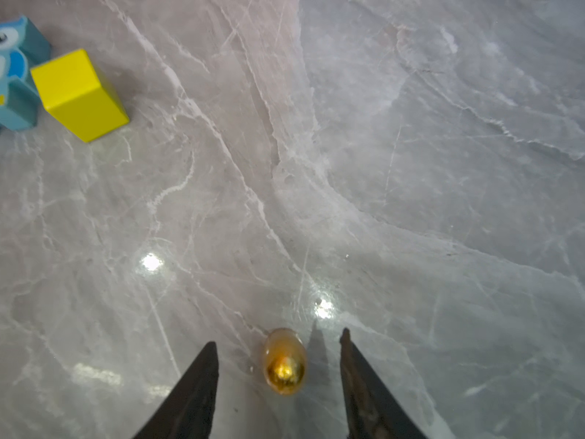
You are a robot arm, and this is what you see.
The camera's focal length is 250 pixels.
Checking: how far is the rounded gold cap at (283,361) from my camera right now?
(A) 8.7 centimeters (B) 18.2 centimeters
(A)
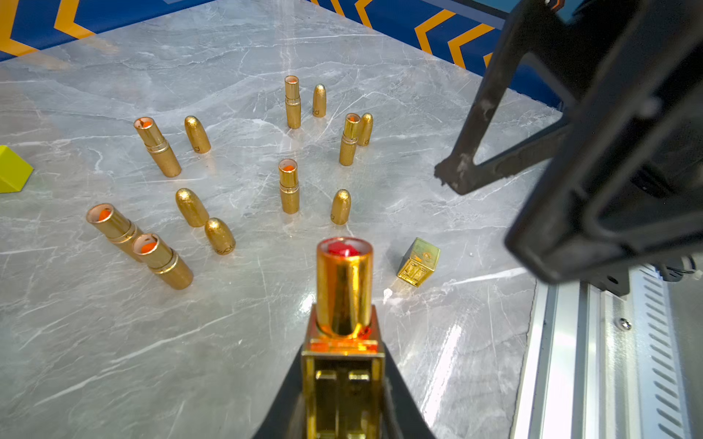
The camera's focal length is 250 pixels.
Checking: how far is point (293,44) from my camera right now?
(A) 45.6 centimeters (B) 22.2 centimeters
(A)
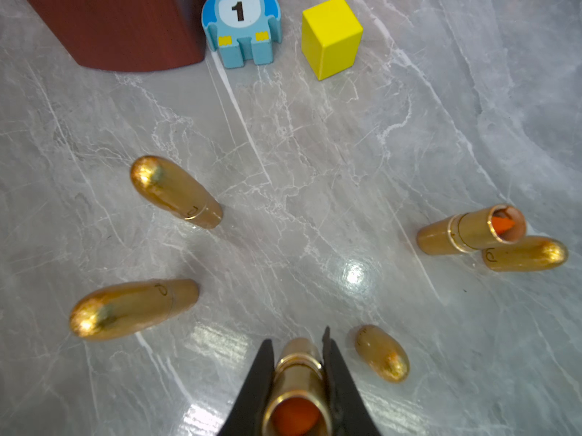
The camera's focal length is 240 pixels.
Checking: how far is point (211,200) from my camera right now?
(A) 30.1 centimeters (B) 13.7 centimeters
(B)
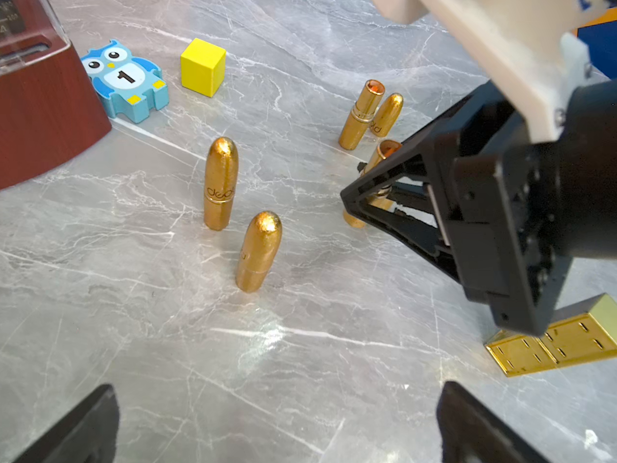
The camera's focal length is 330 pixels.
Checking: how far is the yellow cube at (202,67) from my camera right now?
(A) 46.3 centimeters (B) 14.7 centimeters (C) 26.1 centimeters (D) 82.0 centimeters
(C)
